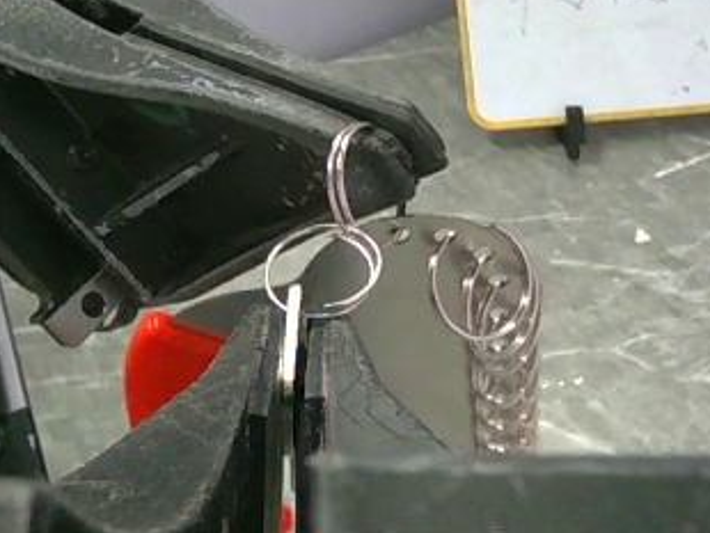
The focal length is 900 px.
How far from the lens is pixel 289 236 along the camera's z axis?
0.182 metres

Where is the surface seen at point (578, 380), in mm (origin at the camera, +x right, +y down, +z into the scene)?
(139, 71, 570)

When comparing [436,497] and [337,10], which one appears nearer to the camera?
[436,497]

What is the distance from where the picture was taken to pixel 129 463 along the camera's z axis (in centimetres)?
8.6

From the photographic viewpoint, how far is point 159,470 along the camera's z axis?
84mm

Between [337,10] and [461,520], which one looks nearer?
[461,520]

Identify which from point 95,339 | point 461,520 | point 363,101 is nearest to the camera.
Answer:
point 461,520

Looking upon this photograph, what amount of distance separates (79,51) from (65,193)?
3.5cm

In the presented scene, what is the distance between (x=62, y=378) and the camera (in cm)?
61.5

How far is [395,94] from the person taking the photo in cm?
78.8

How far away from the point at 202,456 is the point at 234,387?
0.021 m

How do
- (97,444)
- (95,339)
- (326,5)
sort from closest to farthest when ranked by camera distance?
1. (97,444)
2. (95,339)
3. (326,5)

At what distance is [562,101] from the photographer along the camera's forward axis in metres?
0.700

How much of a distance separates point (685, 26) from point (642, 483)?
738mm

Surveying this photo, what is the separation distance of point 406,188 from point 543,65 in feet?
1.895

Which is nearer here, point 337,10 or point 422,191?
point 422,191

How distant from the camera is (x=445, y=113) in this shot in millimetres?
762

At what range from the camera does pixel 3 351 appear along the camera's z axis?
636mm

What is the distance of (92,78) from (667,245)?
537 mm

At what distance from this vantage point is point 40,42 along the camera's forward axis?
17.7 centimetres

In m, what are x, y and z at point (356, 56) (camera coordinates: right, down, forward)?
(0.001, -0.198, 0.836)

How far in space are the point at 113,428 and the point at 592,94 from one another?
1.417ft

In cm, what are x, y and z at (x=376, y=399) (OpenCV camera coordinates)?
(0.3, 1.6, 10.8)
